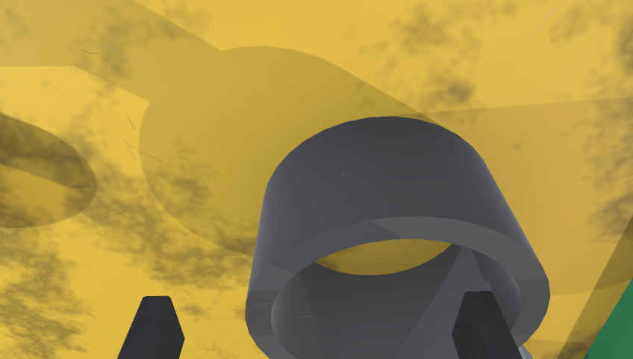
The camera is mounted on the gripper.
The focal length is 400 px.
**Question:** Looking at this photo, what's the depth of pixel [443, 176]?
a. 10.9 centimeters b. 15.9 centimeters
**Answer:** a

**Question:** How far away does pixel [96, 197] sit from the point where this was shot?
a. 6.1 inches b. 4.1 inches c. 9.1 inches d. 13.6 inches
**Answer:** a

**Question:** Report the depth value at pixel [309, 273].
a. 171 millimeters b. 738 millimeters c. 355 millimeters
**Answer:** a

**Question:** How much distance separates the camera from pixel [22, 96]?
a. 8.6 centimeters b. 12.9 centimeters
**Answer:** b

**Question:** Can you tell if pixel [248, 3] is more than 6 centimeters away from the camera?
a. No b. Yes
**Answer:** b

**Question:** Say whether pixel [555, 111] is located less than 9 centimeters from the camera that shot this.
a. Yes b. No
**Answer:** b

